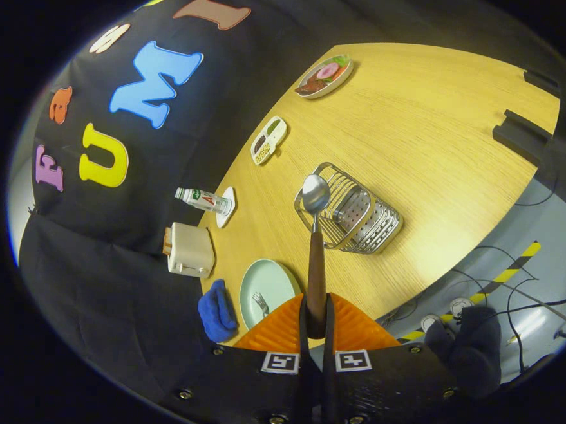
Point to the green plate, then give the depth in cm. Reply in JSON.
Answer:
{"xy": [264, 283], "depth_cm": 40.7}

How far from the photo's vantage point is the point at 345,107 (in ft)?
1.231

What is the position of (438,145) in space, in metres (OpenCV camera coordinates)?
(0.198, -0.102, 0.207)

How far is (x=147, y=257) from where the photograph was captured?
2.815 feet

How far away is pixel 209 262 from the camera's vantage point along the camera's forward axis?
0.647m

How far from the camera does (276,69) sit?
566 mm

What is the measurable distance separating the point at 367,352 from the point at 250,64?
2.611 feet

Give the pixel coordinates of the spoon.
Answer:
(315, 231)

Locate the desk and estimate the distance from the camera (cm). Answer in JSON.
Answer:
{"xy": [434, 141], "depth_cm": 21.2}

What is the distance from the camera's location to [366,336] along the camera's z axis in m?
0.079

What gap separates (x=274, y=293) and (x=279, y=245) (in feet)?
0.358

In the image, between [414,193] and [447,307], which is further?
[447,307]

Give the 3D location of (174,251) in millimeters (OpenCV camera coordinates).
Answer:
(-341, 137, 587)

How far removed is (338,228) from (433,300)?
807 millimetres

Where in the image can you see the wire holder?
(351,219)

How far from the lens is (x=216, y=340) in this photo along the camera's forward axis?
47.7 cm

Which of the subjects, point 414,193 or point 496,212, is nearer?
point 496,212

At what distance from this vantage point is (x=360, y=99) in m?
0.348

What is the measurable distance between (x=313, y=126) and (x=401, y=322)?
0.989m

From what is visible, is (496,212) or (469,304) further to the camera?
(469,304)

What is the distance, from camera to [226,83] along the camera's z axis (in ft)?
1.839
